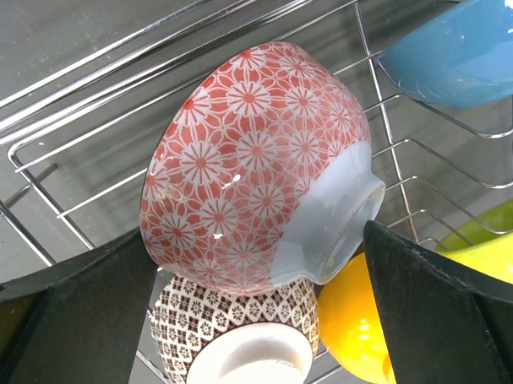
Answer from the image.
The left/right gap between the gripper fingers and the blue bowl at (472, 56) measures 86 mm right.
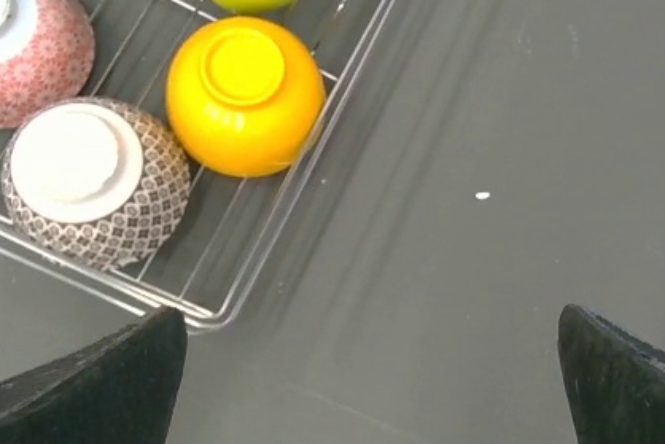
The left/right gap between the gripper fingers and the orange bowl at (247, 94) measures 82 mm left.
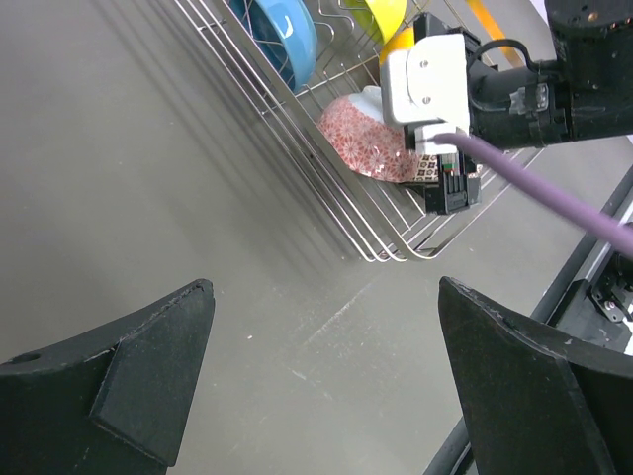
The left/right gap between the gripper fingers and the glossy blue bowl at (282, 25) measures 39 mm left.
